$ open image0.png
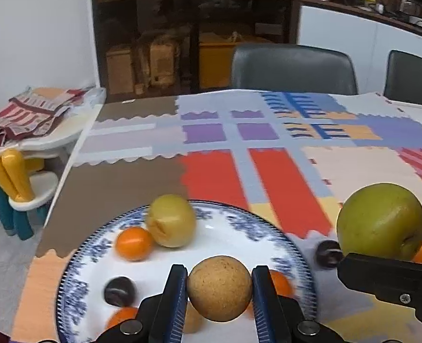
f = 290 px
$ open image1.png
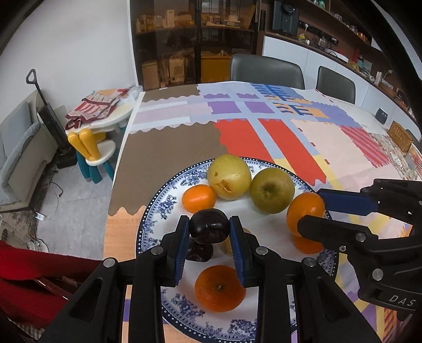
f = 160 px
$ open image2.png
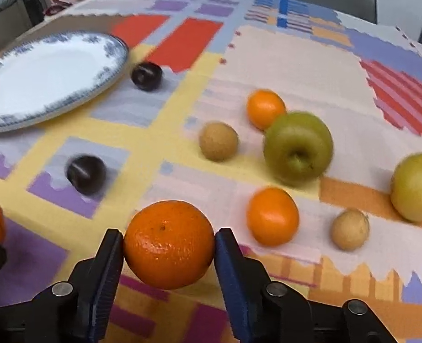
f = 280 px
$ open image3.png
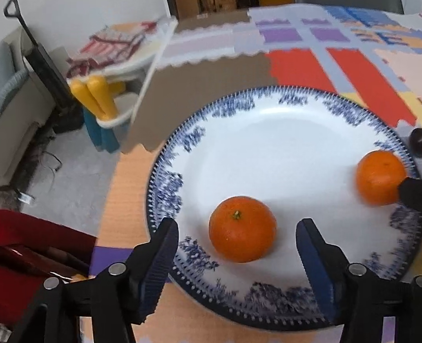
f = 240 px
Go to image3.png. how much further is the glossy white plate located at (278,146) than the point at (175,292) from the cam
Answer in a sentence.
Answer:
The extra depth of the glossy white plate located at (278,146) over the point at (175,292) is 55 millimeters.
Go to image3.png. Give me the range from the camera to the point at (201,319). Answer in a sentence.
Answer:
The point at (201,319) lies at roughly 133 millimeters from the camera.
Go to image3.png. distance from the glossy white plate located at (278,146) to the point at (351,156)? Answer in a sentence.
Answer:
Measured point to point, the glossy white plate located at (278,146) and the point at (351,156) are 64 millimeters apart.
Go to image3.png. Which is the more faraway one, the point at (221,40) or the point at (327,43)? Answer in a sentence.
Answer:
Comparing the point at (327,43) and the point at (221,40), the more distant object is the point at (221,40).
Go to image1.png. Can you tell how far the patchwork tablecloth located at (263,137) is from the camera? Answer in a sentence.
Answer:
Along the camera's viewing axis, the patchwork tablecloth located at (263,137) is 273 millimeters out.
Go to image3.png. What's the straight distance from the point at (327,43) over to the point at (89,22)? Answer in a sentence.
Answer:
The direct distance between the point at (327,43) and the point at (89,22) works out to 1595 millimeters.
